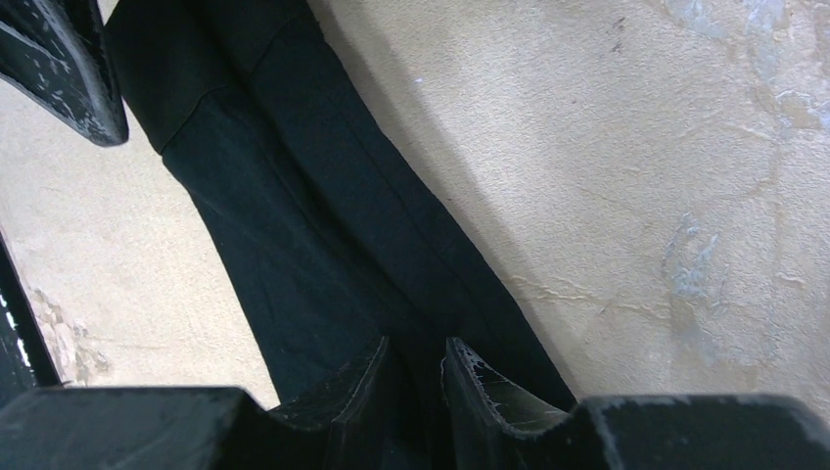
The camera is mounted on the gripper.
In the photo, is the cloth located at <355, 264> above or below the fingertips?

above

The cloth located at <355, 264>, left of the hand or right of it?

left

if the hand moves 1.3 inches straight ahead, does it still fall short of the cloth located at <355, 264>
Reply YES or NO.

NO

